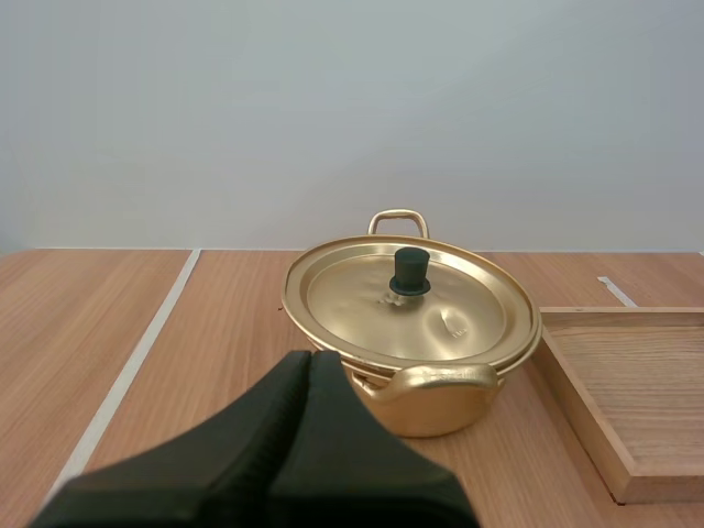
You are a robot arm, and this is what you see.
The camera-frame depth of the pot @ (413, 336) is 25.1 centimeters.
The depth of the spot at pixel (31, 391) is 29.5 centimeters.
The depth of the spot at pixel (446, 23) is 38.5 centimeters.
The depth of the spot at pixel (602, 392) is 30.3 centimeters.
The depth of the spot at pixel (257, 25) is 37.8 centimeters.
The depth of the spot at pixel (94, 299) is 39.2 centimeters.
